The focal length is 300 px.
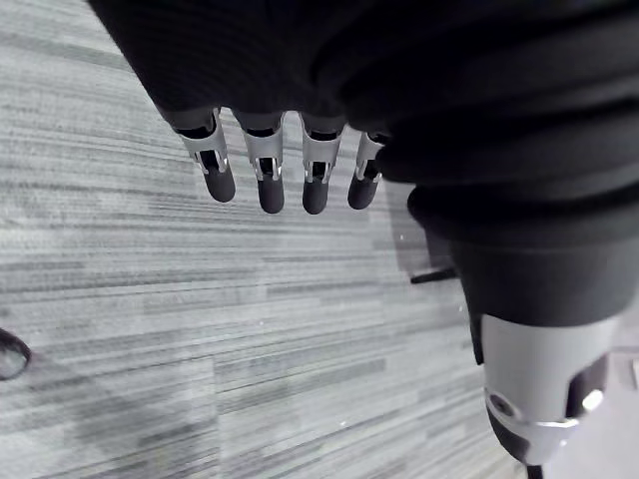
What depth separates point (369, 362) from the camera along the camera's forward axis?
2.375ft

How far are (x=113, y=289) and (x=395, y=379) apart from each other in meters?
0.635

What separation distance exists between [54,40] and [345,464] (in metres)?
0.983

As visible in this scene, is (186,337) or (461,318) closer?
(186,337)

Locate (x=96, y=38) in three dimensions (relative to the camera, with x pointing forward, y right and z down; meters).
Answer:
(0.562, -0.435, -0.395)

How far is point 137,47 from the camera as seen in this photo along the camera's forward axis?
0.212 ft

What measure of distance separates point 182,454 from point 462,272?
586mm

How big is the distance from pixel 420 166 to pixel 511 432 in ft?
0.383

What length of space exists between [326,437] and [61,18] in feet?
3.114

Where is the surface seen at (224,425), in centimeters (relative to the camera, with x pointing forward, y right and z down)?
(53.2, -18.3, 31.1)

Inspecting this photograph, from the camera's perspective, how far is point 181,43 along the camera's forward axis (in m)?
0.062

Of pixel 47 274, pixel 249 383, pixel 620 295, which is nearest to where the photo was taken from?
pixel 620 295

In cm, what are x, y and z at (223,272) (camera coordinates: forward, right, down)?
(59.0, -20.6, 4.7)

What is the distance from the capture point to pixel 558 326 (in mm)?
86

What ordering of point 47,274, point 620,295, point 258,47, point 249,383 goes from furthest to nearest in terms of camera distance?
1. point 249,383
2. point 47,274
3. point 620,295
4. point 258,47

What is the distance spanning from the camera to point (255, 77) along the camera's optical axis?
0.069 meters

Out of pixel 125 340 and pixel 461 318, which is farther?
pixel 461 318

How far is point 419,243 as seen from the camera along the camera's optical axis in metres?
0.905

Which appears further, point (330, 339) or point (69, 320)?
point (330, 339)

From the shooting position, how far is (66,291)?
1.526 ft

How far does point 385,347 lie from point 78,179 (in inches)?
28.16

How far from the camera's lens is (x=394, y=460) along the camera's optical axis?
0.708 metres

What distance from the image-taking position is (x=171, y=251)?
1.812ft
